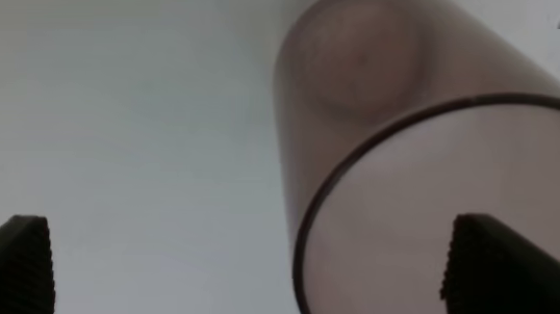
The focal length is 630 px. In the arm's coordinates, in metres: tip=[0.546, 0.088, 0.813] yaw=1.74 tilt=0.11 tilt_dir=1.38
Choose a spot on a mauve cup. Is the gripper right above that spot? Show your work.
Mauve cup: at (385, 83)
Going straight down, the gripper lands at: (215, 63)
Error right in the image ≈ 0.051 m
Error up in the image ≈ -0.004 m
Image right, in the arm's axes = (cos(yaw), sin(yaw)) = (cos(1.74), sin(1.74)) = (-0.168, 0.986)
Image up, in the arm's axes = (-sin(yaw), cos(yaw)) = (-0.986, -0.168)
Move = error right · image right + error up · image up = 0.051 · (-0.168, 0.986) + (-0.004) · (-0.986, -0.168) = (-0.005, 0.051) m
Target = tip + move = (0.546, 0.088) + (-0.005, 0.051) = (0.541, 0.139) m
Length of the move = √((-0.005)² + 0.051²) = 0.051 m
Lined up (within 0.02 m)? 0.051 ≥ 0.02, so no
